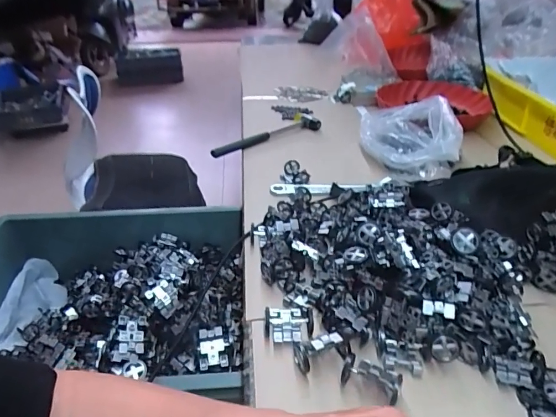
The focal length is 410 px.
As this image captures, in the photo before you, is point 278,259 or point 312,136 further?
point 312,136

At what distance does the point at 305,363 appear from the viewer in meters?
0.377

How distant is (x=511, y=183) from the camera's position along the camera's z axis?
1.797ft

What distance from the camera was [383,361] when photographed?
38.5 centimetres

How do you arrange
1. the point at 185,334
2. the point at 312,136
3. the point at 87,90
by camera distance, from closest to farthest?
1. the point at 185,334
2. the point at 312,136
3. the point at 87,90

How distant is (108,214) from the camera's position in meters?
0.718

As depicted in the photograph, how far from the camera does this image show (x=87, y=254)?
2.423 ft

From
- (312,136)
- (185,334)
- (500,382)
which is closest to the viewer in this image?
(500,382)

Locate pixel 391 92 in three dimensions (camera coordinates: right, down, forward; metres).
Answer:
(0.271, -0.278, 0.967)

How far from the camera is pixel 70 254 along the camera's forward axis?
73.6 cm

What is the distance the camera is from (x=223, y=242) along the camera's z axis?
74.0 centimetres

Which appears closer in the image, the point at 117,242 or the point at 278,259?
the point at 278,259

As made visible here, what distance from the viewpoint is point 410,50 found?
50.09 inches

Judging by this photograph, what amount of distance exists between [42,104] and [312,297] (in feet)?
8.778

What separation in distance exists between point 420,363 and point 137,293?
1.167ft

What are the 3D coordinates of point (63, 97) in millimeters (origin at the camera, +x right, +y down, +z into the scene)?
(-1371, -708, 2535)

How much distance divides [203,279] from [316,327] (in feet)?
0.736

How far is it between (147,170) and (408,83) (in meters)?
0.724

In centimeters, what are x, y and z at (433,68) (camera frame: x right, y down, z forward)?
(41.3, -37.2, 107.9)

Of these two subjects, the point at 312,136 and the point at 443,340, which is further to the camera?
the point at 312,136

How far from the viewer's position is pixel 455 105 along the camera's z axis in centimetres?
95.2

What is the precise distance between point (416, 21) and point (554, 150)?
2.356 ft

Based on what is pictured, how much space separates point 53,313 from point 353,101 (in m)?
0.778
